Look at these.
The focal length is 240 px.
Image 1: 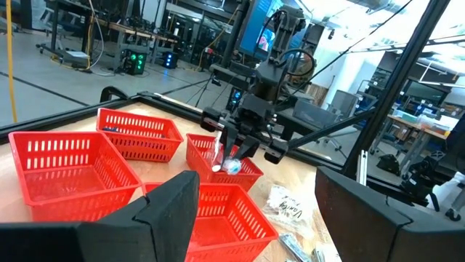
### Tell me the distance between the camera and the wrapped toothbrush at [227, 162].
~420 millimeters

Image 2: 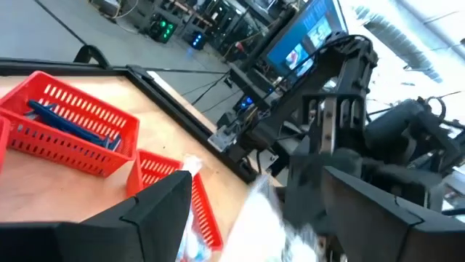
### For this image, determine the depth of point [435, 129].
~238 millimeters

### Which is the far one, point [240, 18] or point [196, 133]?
Point [240, 18]

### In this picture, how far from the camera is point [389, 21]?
~3456 millimeters

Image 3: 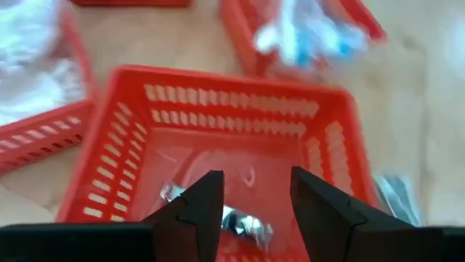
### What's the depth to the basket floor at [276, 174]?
~186 millimeters

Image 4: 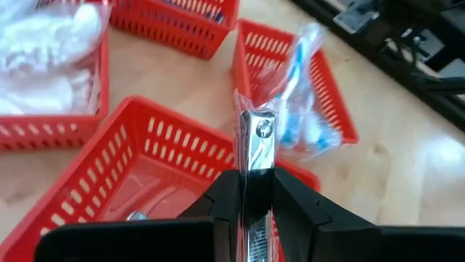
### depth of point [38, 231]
~118 millimeters

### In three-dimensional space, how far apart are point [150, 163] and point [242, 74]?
~116 millimeters

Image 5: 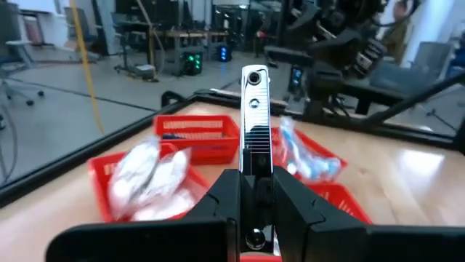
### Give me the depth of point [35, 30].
~4509 millimeters

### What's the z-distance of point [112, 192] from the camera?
~271 millimeters

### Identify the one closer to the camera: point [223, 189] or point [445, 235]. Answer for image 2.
Point [445, 235]

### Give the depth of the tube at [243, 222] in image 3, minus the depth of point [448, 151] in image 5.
-428 millimeters

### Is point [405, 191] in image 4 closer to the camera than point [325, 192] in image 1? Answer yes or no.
No

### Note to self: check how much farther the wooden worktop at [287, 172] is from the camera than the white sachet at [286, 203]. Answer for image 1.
~173 millimeters

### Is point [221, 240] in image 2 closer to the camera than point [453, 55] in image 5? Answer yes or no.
Yes

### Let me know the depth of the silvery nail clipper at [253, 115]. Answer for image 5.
~101 millimeters

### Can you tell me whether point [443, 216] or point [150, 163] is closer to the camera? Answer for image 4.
Point [150, 163]

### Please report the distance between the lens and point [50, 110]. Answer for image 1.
~2058 millimeters

